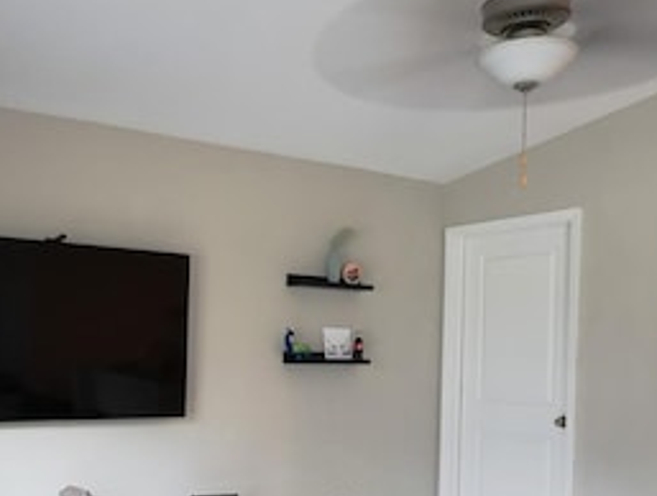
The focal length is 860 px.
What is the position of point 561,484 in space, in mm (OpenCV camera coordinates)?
(1231, 1285, 4718)

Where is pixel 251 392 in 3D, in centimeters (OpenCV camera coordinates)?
(-40, 75, 441)

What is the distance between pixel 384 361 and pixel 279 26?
7.40 ft

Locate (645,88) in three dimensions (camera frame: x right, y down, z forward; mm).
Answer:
(1452, -711, 4492)

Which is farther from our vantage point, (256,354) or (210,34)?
(256,354)

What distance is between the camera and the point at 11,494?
3.51 metres

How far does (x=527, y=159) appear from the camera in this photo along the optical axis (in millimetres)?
4977

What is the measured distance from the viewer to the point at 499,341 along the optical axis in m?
5.10

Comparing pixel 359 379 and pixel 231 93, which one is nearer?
pixel 231 93

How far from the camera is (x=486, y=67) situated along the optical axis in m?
3.18

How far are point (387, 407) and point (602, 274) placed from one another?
1.34 metres

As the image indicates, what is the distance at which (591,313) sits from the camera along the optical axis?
4691mm

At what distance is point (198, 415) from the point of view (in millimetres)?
4187

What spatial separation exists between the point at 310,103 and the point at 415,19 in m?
0.75

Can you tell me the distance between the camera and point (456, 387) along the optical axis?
17.3 feet

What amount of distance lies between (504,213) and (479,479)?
154cm

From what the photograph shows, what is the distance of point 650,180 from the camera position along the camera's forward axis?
14.9 ft

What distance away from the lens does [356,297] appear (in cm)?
494

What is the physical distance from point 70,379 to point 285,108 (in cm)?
158

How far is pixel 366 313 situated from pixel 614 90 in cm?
163
